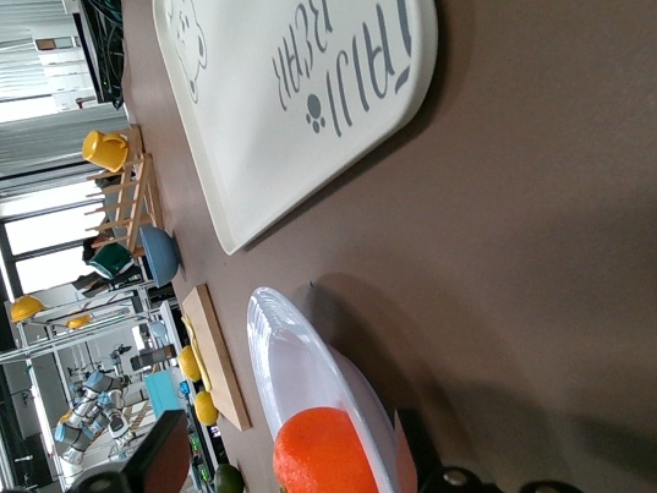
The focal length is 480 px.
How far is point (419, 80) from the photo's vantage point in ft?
0.497

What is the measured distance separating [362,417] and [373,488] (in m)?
0.077

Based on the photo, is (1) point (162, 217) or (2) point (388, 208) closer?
(2) point (388, 208)

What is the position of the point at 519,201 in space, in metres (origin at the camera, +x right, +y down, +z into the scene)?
(0.057, -0.014, 0.143)

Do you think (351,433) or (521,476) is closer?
(521,476)

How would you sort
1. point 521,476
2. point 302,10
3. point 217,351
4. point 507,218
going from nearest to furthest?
point 507,218 → point 521,476 → point 302,10 → point 217,351

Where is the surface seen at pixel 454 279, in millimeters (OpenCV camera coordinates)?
(48, 13, 181)

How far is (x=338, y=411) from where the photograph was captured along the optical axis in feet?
0.954

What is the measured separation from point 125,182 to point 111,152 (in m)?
0.104

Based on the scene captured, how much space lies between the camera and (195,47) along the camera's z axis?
16.34 inches

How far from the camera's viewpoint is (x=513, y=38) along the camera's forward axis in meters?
0.130

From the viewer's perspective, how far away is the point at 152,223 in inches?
43.90

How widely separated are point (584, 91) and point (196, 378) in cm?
111.8

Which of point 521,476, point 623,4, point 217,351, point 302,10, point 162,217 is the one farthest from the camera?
point 162,217

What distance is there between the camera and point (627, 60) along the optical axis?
0.346ft

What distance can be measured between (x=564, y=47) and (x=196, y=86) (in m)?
0.388

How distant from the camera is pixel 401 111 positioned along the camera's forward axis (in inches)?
6.43

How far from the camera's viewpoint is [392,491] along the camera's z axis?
20.4cm

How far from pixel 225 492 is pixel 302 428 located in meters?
0.948

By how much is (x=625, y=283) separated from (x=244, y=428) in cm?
71.0

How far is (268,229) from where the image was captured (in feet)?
1.230

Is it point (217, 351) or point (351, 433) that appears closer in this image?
point (351, 433)

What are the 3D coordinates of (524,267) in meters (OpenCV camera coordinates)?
(0.061, 0.007, 0.148)
